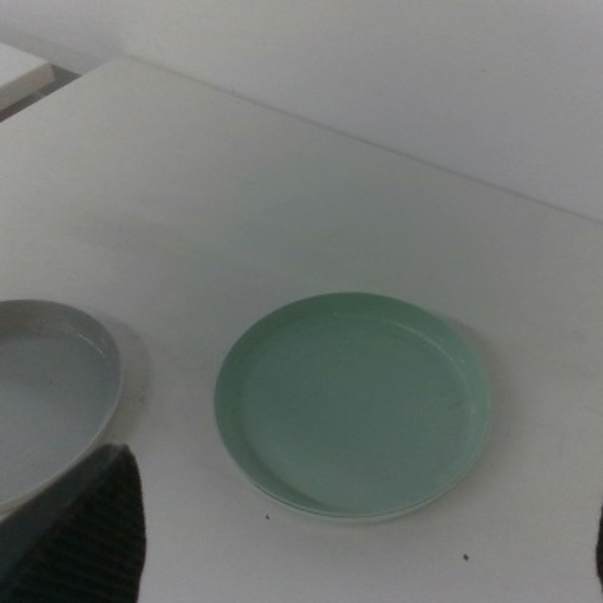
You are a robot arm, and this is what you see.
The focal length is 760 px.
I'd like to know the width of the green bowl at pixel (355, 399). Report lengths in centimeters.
18.8 cm
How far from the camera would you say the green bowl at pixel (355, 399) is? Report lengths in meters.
0.536 m
